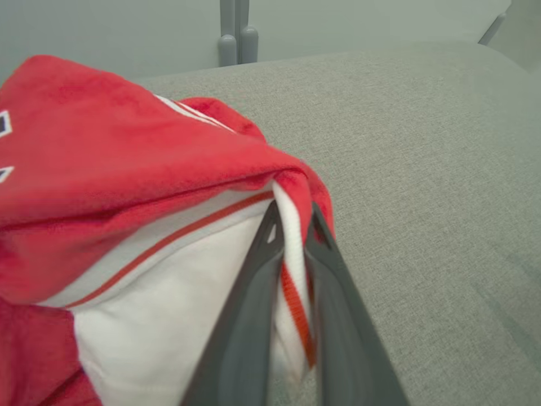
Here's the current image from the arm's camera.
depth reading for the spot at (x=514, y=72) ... 40.5 centimeters
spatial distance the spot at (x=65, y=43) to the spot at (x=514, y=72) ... 75.1 centimeters
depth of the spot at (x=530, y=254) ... 23.3 centimeters
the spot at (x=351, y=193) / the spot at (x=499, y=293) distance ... 14.4 centimeters
